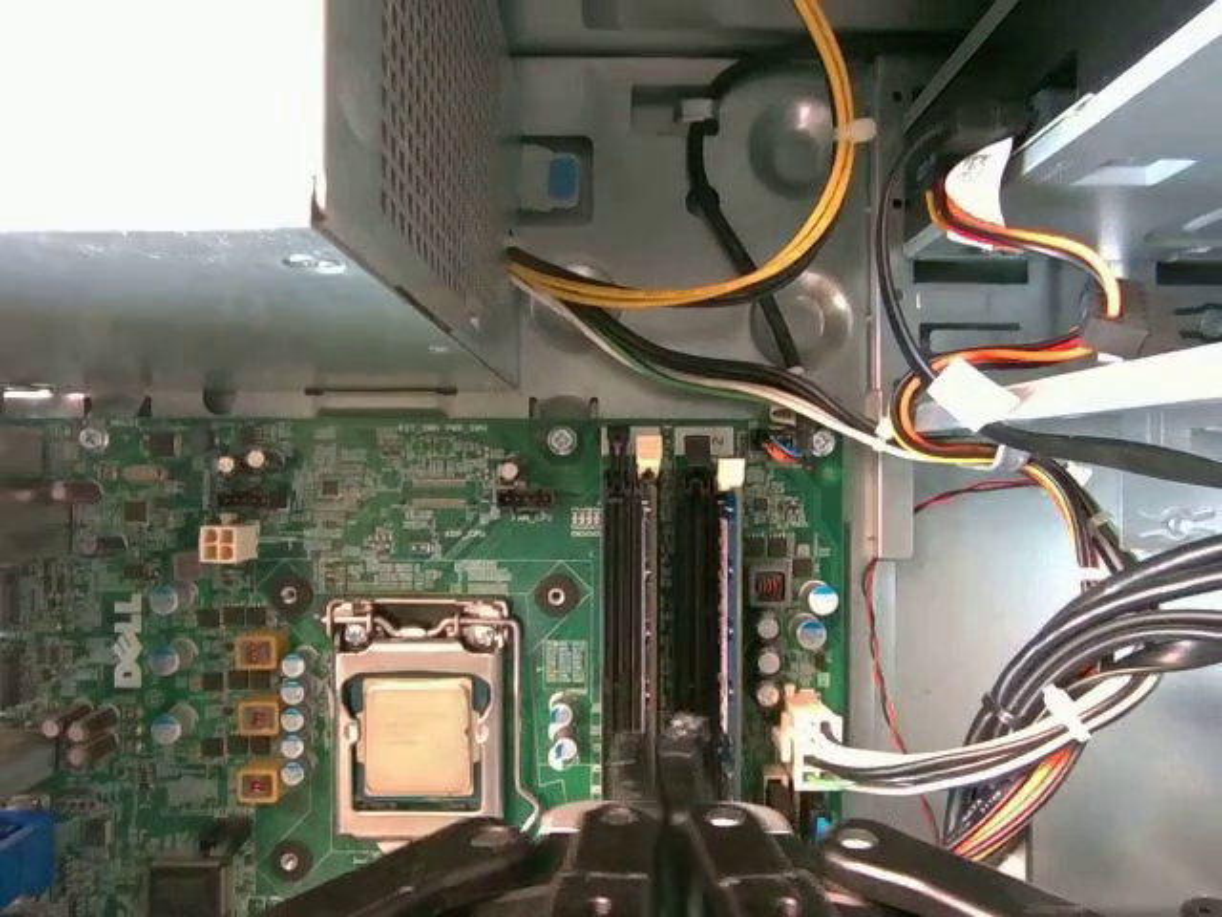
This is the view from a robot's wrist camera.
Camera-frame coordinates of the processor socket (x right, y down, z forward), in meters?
[-0.052, 0.072, 0.205]
